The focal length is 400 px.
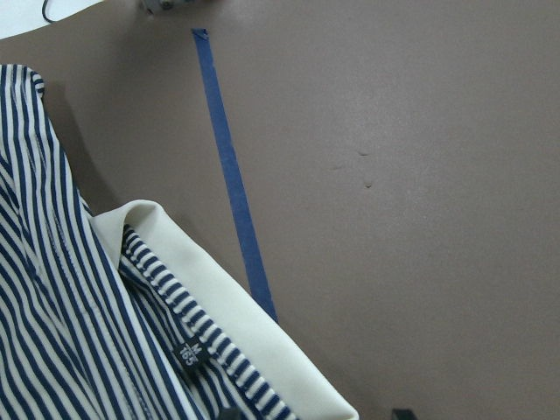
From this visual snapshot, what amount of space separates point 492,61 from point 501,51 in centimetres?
1.1

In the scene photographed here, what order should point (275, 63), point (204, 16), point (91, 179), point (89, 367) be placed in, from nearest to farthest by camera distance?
1. point (89, 367)
2. point (91, 179)
3. point (275, 63)
4. point (204, 16)

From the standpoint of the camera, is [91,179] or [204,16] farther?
[204,16]

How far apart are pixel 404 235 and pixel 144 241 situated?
14.1cm

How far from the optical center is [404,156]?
236 mm

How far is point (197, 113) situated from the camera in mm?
267

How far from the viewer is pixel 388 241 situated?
216mm

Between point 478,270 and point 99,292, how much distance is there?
0.19 meters

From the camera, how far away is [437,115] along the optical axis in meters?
0.24

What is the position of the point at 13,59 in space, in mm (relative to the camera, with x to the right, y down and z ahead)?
(-206, -115, 310)

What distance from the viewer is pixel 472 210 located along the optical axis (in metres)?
0.22

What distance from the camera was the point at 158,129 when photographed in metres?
0.27

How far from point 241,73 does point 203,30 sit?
52 mm

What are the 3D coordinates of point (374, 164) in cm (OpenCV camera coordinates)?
(5.4, -2.6, 23.6)

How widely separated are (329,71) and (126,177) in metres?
0.15

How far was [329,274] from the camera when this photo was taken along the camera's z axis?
0.697 ft

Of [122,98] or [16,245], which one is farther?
[122,98]

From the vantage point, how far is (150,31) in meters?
0.30

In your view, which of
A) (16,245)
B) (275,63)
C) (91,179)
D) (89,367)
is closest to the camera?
(89,367)

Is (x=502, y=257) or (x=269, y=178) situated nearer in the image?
(x=502, y=257)

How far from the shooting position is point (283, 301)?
21.1cm

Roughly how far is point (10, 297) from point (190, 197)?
0.11m

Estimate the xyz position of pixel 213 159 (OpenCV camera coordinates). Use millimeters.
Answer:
(-42, -30, 251)
